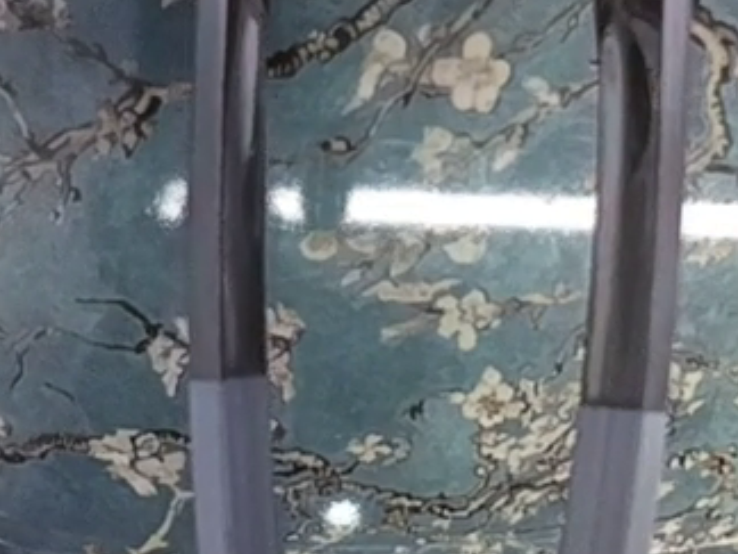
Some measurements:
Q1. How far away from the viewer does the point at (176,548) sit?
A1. roughly 0.216 metres

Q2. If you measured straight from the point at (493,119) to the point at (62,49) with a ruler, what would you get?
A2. roughly 0.088 metres

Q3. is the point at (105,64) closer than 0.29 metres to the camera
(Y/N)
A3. Y

